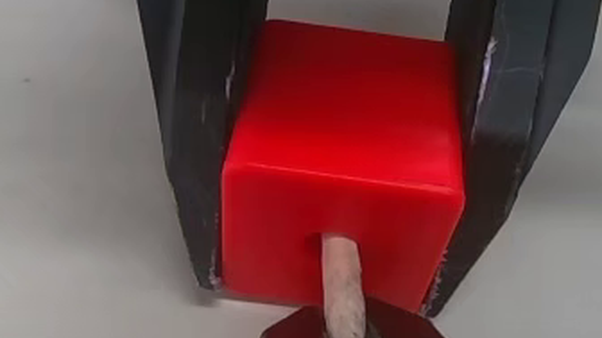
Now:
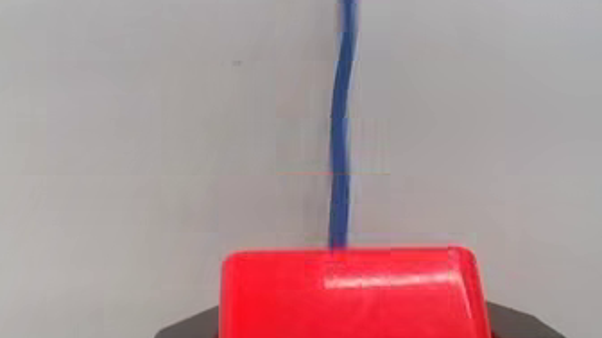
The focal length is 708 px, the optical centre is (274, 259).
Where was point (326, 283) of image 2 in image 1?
moved
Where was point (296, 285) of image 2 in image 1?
moved
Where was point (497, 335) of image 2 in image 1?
on the gripper
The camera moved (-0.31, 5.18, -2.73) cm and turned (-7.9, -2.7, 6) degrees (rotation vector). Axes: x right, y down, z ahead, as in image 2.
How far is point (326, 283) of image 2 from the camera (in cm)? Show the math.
Same point in image 1: it moved, so can't triangulate
Depth by eye: about 7.8 cm
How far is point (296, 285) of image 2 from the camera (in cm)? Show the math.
Same point in image 1: it moved, so can't triangulate
Depth by eye: about 7.8 cm
